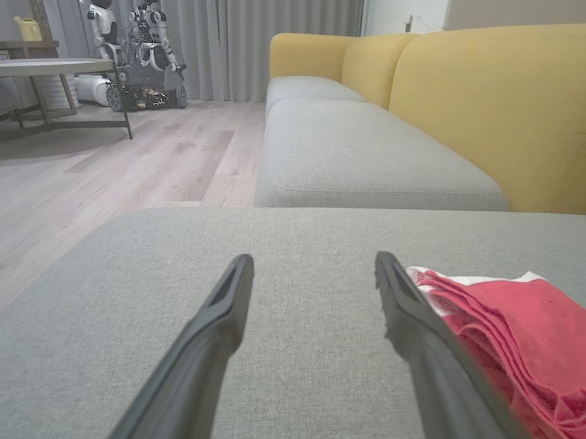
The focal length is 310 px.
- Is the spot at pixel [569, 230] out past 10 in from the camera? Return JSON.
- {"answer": true}
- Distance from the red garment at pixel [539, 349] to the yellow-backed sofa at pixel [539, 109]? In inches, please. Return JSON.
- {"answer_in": 27.2}
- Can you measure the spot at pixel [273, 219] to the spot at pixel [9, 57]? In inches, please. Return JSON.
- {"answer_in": 108.5}
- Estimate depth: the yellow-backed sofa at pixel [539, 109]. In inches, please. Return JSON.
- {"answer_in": 24.8}
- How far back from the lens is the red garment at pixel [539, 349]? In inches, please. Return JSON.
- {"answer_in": 6.1}
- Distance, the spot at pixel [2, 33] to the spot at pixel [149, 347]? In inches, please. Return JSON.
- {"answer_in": 133.7}
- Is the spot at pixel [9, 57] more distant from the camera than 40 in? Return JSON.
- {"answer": true}
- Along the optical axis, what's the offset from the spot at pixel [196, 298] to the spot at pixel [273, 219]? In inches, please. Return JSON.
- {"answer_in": 5.8}
